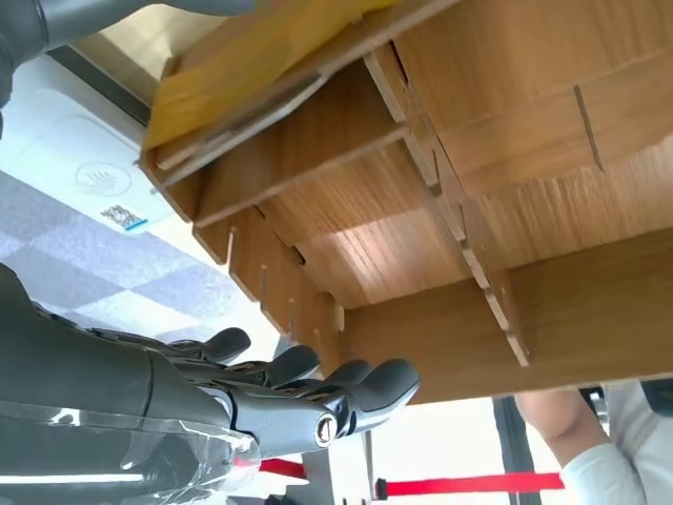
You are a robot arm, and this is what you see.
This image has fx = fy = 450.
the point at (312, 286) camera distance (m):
0.252
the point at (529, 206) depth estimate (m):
0.202
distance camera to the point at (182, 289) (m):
2.010
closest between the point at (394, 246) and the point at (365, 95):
point at (365, 95)
